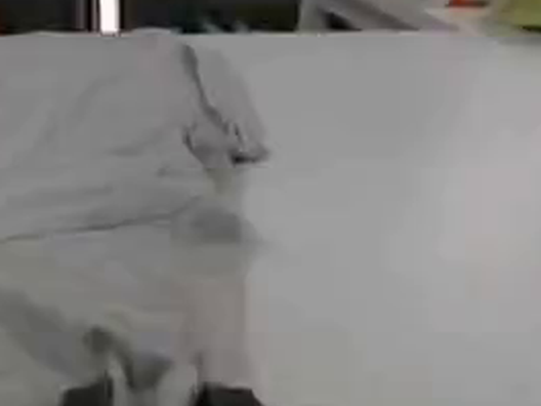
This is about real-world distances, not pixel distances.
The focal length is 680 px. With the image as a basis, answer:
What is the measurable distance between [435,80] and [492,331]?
10.68 inches

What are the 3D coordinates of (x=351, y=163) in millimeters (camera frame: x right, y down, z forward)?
(40, -20, 371)

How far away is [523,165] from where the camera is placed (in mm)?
401

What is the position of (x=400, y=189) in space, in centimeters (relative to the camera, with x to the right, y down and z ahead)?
(6.2, -0.6, 35.3)

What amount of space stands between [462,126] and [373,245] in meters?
0.16

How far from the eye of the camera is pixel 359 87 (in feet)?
1.55

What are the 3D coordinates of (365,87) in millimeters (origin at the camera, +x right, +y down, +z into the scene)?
(59, -75, 474)

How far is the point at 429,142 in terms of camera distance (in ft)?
1.34

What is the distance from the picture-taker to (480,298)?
285 mm

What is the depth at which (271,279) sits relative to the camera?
0.27 m

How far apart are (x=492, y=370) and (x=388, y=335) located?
0.04 m

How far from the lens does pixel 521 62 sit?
22.34 inches

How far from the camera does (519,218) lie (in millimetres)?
345

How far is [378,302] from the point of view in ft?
0.89

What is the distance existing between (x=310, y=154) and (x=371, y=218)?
6.4 cm

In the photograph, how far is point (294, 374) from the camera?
0.23 meters

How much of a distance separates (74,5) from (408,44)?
0.96 meters
